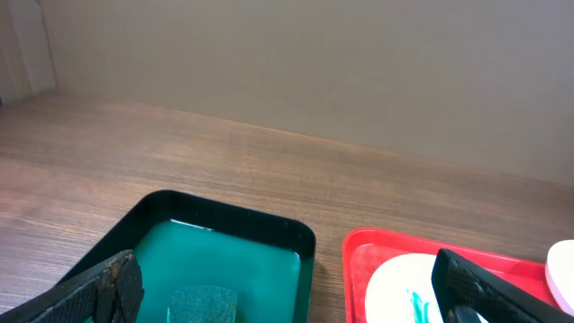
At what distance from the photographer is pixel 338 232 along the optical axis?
0.37 m

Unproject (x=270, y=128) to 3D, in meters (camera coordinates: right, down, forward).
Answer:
(-0.034, -0.070, 0.621)

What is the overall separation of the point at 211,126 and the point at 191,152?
0.11 meters

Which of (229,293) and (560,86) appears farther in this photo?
(560,86)

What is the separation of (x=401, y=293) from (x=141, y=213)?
0.28 meters

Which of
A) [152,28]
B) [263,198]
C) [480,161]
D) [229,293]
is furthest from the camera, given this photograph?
[480,161]

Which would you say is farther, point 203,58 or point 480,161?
point 480,161

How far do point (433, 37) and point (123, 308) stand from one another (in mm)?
588

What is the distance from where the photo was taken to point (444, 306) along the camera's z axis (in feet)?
0.29

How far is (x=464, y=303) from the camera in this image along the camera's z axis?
0.08 meters

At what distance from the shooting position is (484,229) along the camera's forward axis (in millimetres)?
430

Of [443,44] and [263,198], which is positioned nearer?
[263,198]

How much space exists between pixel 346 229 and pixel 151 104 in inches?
19.21

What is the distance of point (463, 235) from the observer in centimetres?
41.1

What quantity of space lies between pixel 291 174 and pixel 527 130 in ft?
1.62

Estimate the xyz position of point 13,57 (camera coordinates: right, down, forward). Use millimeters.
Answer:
(-500, -190, 534)

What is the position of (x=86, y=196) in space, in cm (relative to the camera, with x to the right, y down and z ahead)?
(-24.3, 4.2, 35.4)

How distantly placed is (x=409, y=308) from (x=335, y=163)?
0.29 meters

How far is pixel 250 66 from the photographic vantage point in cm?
56.7

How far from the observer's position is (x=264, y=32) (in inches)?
21.05

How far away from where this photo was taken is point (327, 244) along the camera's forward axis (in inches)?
13.76

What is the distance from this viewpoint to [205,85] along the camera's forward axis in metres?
0.59

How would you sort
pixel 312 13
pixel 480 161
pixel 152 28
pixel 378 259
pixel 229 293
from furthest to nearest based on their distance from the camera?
pixel 480 161
pixel 152 28
pixel 312 13
pixel 378 259
pixel 229 293
